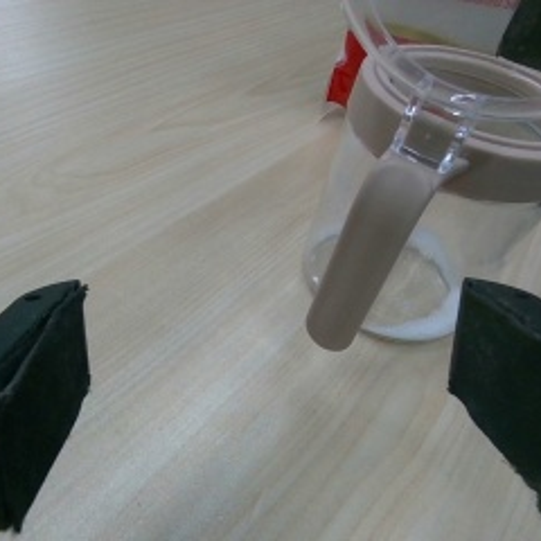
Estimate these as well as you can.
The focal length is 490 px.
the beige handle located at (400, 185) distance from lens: 13 centimetres
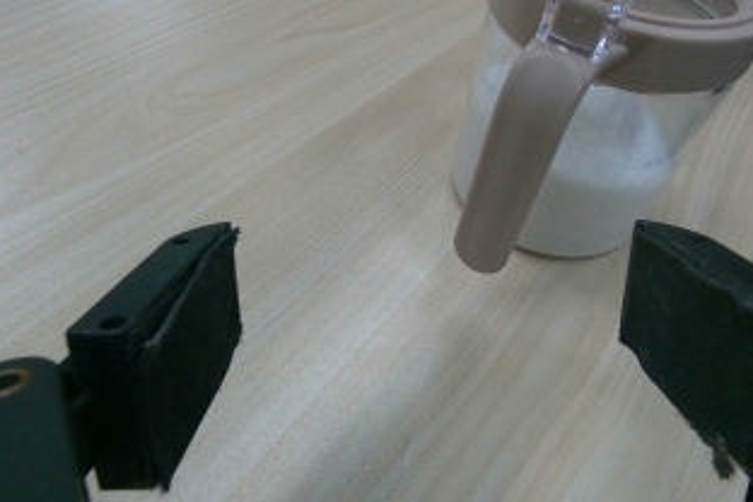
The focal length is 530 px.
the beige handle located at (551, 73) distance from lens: 12 centimetres
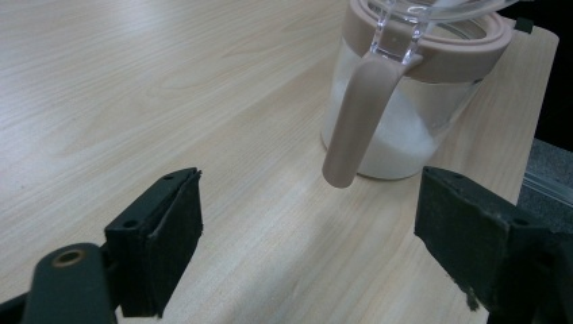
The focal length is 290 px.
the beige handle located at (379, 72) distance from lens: 12 centimetres
